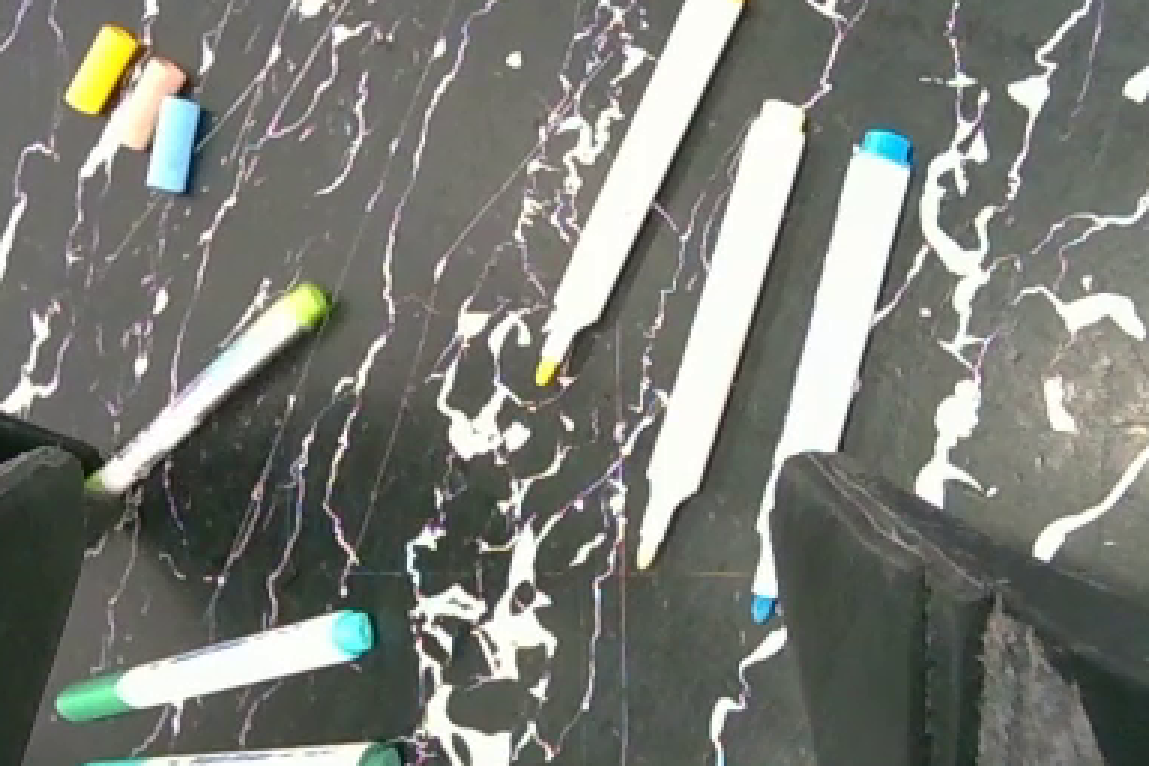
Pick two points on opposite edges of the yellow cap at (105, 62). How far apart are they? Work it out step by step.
Actual size ≈ 3.1 cm
Opposite edges: (79, 109), (124, 31)
Size in pixels = √((124 − 79)² + (109 − 31)²) = 90 px
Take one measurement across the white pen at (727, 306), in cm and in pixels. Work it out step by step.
Actual size ≈ 11.1 cm
Opposite edges: (651, 563), (787, 104)
Size in pixels = √((787 − 651)² + (563 − 104)²) = 479 px
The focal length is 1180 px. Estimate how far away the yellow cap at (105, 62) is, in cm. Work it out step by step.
Distance = focal length × actual size ÷ size in pixels = 1180 × 3.1 ÷ 90 = 40.6 cm
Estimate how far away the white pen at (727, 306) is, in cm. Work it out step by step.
Distance = focal length × actual size ÷ size in pixels = 1180 × 11.1 ÷ 479 = 27.3 cm
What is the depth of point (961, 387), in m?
0.249
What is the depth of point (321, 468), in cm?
34.0
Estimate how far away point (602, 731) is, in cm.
28.2
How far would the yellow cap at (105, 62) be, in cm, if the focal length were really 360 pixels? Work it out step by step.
Distance = focal length × actual size ÷ size in pixels = 360 × 3.1 ÷ 90 = 12.4 cm
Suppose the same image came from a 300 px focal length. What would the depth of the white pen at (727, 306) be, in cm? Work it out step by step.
Distance = focal length × actual size ÷ size in pixels = 300 × 11.1 ÷ 479 = 7.0 cm
